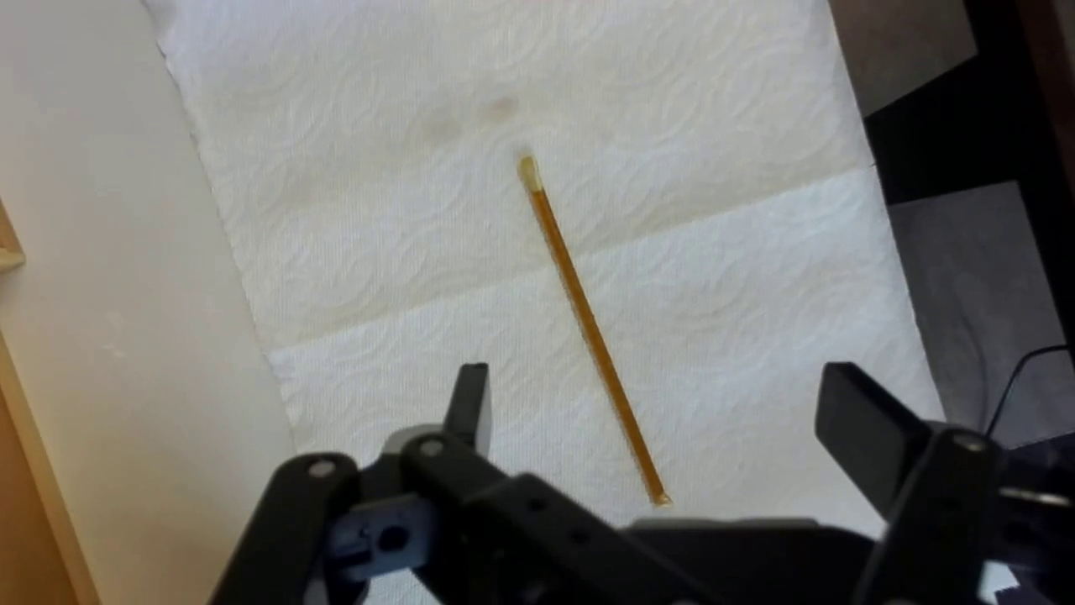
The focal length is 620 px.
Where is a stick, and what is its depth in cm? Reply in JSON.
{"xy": [595, 331], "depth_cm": 26.7}
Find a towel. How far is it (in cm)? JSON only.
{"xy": [378, 253], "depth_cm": 27.9}
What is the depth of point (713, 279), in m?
0.26
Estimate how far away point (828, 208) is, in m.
0.25
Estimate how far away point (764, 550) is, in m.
0.09
